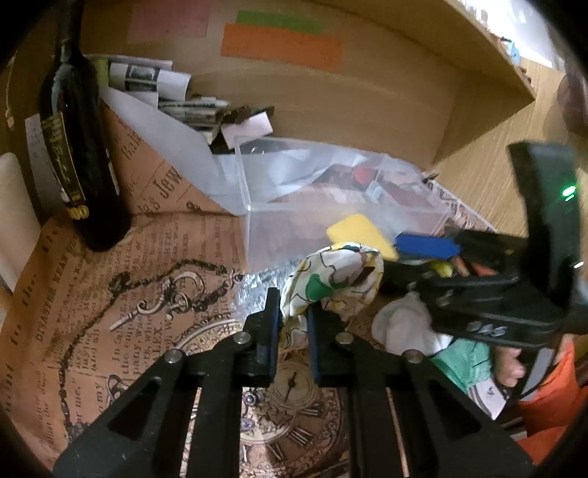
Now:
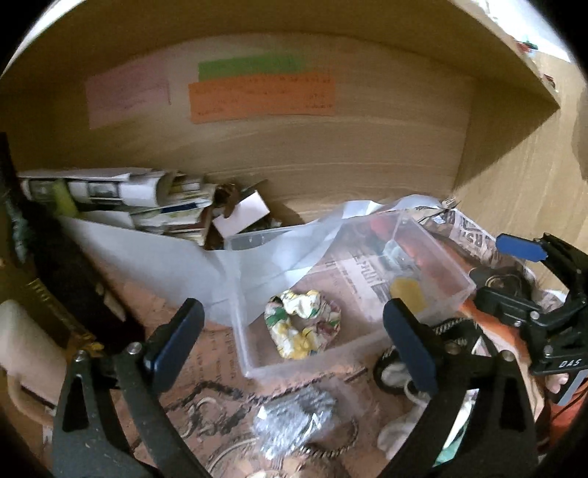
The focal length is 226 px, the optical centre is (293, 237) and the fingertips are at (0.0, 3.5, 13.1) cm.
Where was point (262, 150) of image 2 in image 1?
[273, 88]
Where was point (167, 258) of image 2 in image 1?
[179, 141]
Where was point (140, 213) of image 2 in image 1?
[163, 106]
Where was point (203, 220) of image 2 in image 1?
[217, 121]
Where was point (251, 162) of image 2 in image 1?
[261, 96]
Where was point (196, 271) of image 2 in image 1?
[200, 162]
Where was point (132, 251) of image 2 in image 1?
[151, 126]
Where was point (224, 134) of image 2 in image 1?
[245, 69]
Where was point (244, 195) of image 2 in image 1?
[255, 112]
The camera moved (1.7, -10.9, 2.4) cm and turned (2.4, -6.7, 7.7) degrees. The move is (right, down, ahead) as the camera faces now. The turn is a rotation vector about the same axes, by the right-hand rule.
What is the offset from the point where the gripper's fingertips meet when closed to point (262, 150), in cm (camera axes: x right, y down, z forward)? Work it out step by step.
Same point in image 1: (273, 88)
Lens distortion: too large to triangulate
Depth by eye: about 31.3 cm
Right of the camera: about -4.5 cm
Down from the camera: about -12.7 cm
Offset = (right, down, depth) - fingertips = (-4.5, -12.7, 31.3) - (0.0, 3.5, 13.1) = (-4.5, -16.2, 18.2) cm
Between the fingers? no
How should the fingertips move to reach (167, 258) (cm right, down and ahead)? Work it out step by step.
Same point in image 1: (179, 141)
Lens distortion: too large to triangulate
Depth by eye: about 21.9 cm
Right of the camera: about -13.7 cm
Down from the camera: about 2.3 cm
Offset = (right, down, depth) - fingertips = (-13.7, 2.3, 21.9) - (0.0, 3.5, 13.1) = (-13.7, -1.2, 8.8) cm
Between the fingers? no
